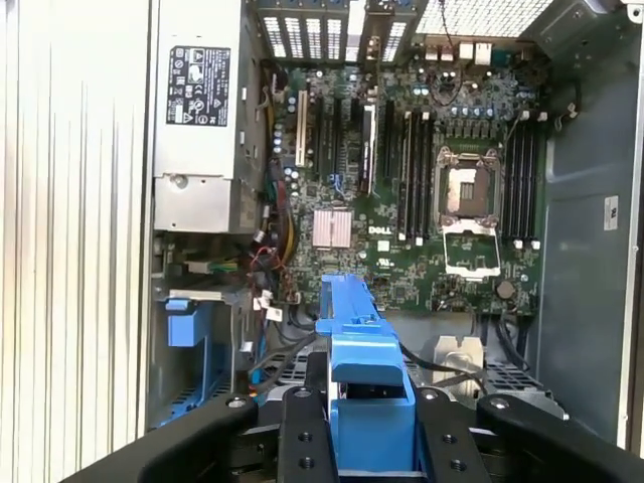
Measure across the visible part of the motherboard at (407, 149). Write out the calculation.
Physical size ≈ 28.9 cm
Opposite edges: (402, 309), (411, 62)
Size in pixels = √((411 - 402)² + (309 - 62)²) = 247 px
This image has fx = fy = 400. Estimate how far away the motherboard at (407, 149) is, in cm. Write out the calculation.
Distance = focal length · physical size / size in pixels = 400 · 28.9 / 247 = 46.8 cm
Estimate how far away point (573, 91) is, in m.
0.416
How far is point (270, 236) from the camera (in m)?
0.456
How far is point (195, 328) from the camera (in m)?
0.338
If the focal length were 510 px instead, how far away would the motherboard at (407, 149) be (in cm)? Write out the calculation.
Distance = focal length · physical size / size in pixels = 510 · 28.9 / 247 = 59.7 cm
